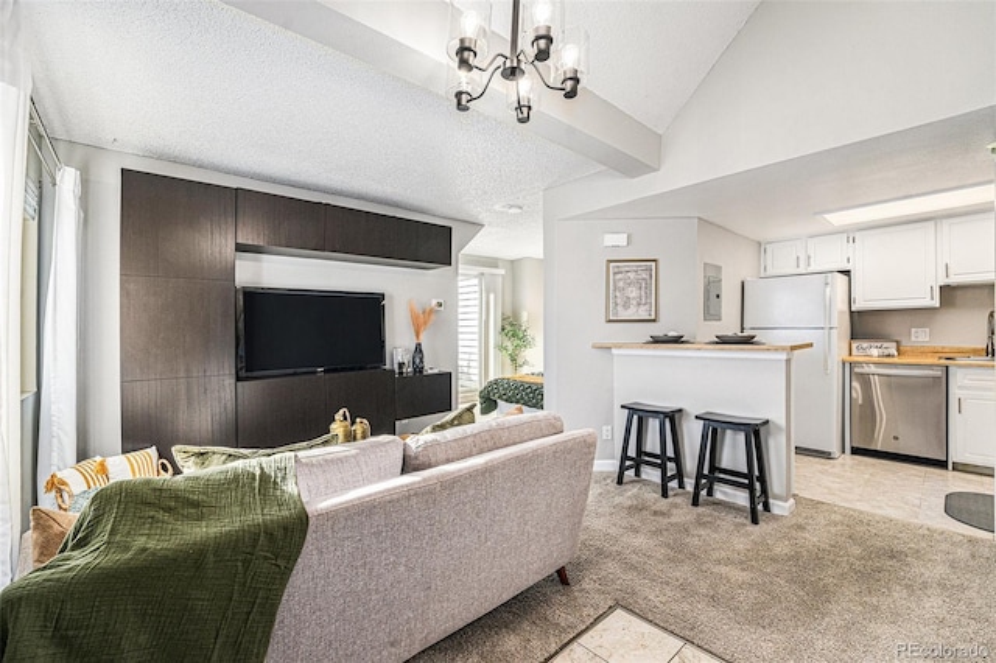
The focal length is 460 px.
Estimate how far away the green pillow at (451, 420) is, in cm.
218.6
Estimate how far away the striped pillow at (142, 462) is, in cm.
268.9
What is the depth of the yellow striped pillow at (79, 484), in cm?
236.5
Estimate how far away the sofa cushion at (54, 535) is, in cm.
110.6
